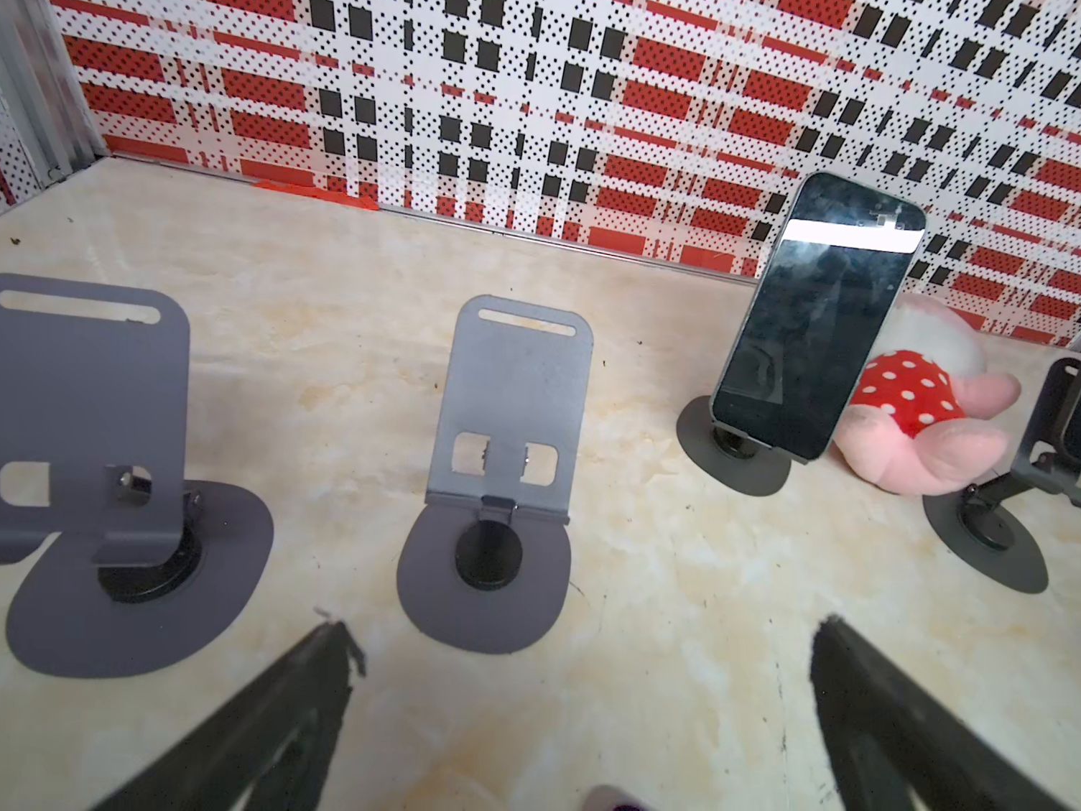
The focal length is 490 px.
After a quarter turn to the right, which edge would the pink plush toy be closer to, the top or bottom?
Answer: Bottom.
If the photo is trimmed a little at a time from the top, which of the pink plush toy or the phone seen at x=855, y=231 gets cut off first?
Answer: The phone.
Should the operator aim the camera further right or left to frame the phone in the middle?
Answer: Right.
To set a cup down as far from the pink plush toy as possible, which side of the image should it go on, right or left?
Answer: Left.
